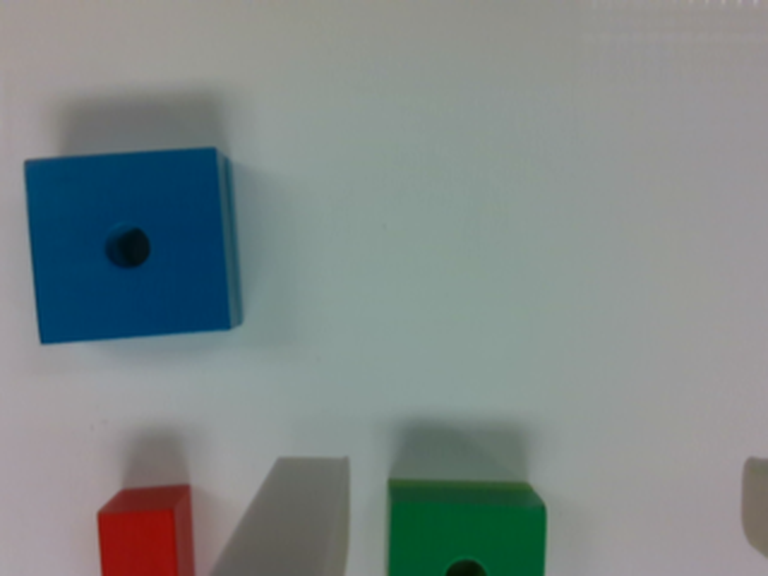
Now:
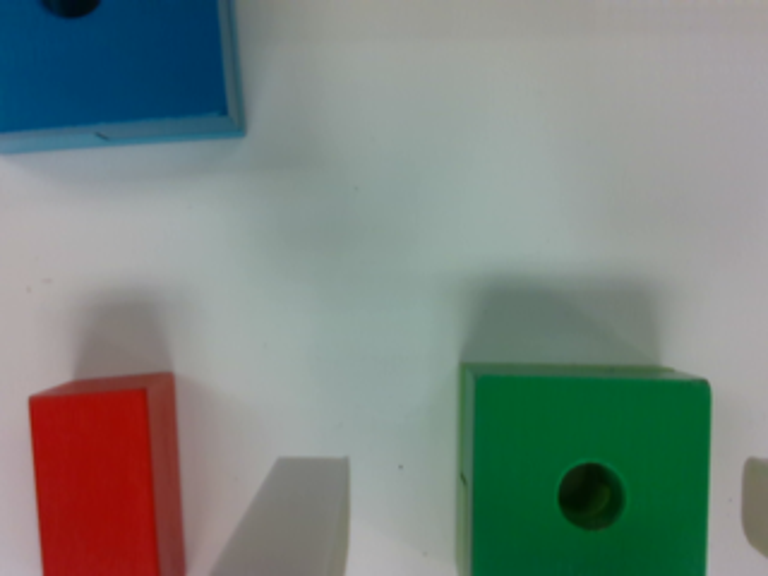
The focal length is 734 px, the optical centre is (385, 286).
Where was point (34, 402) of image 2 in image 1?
[100, 515]
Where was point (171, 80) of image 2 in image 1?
[193, 306]
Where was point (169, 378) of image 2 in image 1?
[187, 489]
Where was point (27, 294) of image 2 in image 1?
[90, 429]
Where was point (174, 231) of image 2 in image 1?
[191, 387]
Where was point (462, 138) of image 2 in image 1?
[392, 323]
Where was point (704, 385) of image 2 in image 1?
[542, 509]
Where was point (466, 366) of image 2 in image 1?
[391, 483]
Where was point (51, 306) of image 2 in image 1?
[107, 438]
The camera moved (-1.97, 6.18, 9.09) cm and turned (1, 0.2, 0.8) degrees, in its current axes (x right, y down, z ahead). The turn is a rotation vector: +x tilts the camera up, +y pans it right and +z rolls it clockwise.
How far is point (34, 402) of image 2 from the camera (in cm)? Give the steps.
Match in image 1: (100, 515)
Lens distortion: small
Without the rotation = (100, 515) rotated by (-1, -0.2, -0.8) degrees = (99, 533)
Shift in y = 533 - 402 = 131 px
Pixels from centre = 533 - 286 = 247 px
Depth = (focal length · move down - pixels from centre · move ahead) / shift = (734 · 6.18 - 247 · 9.09) / 131 = (4536.12 - 2245.23) / 131 = 2290.89 / 131 = 17.5 cm
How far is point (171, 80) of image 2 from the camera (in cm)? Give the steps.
Match in image 1: (193, 306)
Lens distortion: small
Without the rotation = (193, 306) rotated by (-1, -0.2, -0.8) degrees = (191, 322)
Shift in y = 322 - 80 = 242 px
Pixels from centre = 322 - 286 = 36 px
Depth = (focal length · move down - pixels from centre · move ahead) / shift = (734 · 6.18 - 36 · 9.09) / 242 = (4536.12 - 327.24) / 242 = 4208.88 / 242 = 17.4 cm
